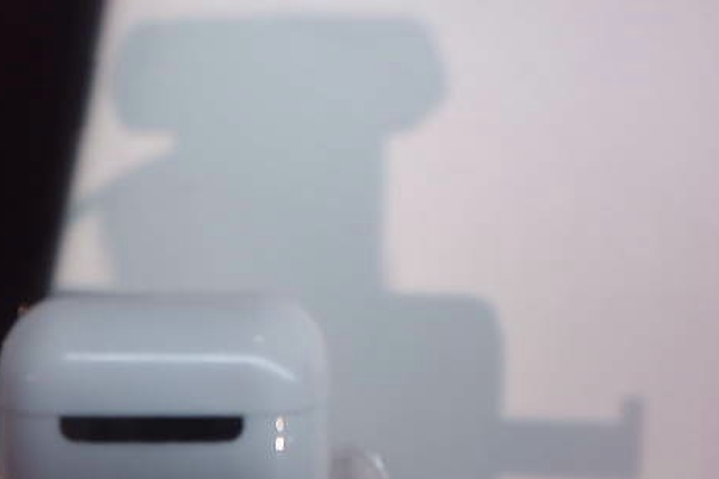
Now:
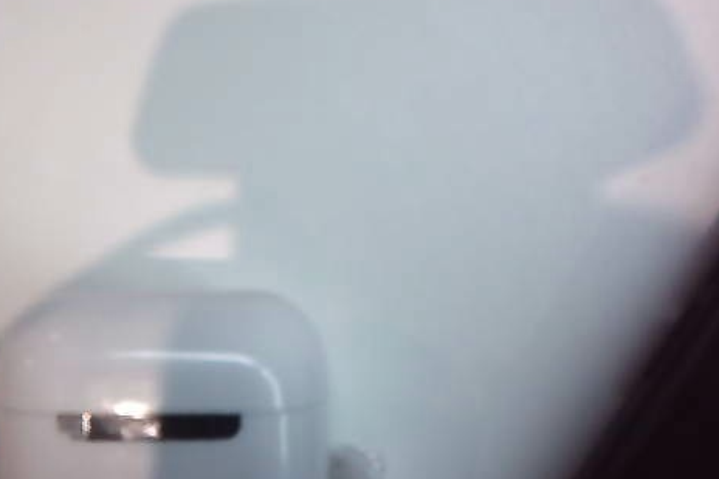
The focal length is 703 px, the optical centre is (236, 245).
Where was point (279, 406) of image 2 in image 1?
moved
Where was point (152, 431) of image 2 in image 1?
moved
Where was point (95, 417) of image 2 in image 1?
moved
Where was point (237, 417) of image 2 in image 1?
moved
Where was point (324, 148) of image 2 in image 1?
out of view
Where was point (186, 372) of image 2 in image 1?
moved
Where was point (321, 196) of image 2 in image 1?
out of view
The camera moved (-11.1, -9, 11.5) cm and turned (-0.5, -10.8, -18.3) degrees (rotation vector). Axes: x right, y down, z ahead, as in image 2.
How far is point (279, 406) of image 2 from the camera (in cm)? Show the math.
Match in image 1: it moved, so can't triangulate
Depth by eye: about 8.8 cm
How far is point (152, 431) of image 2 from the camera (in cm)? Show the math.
Match in image 1: it moved, so can't triangulate
Depth by eye: about 8.7 cm
